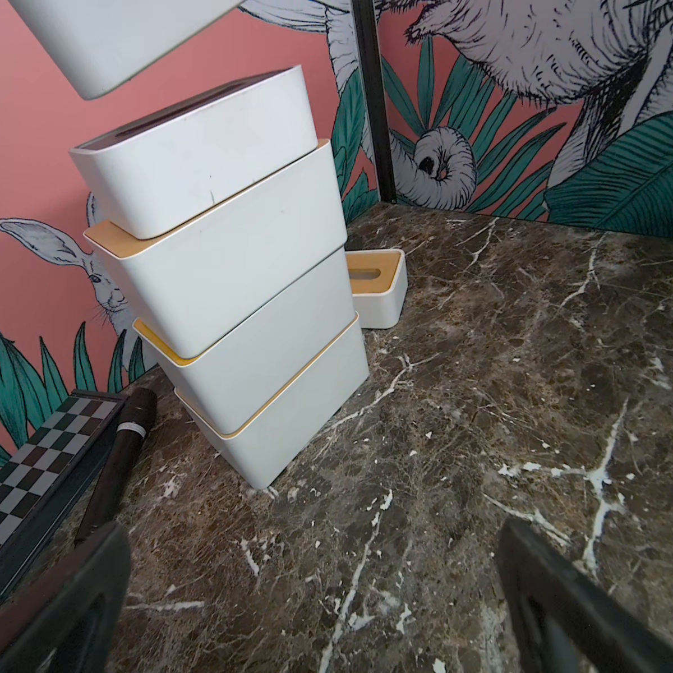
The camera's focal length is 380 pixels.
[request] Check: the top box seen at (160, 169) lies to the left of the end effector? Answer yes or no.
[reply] yes
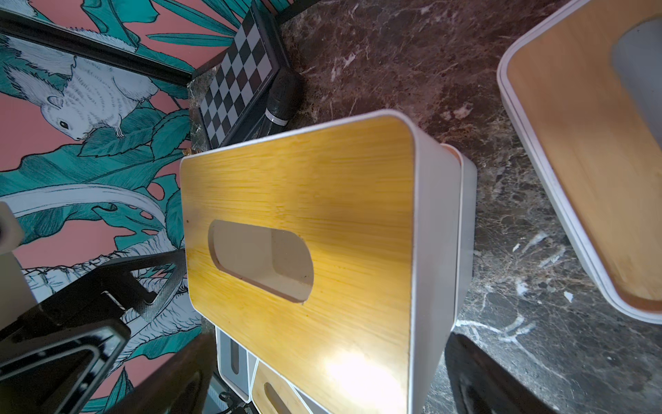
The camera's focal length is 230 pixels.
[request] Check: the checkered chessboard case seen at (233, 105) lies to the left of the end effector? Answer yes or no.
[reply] yes
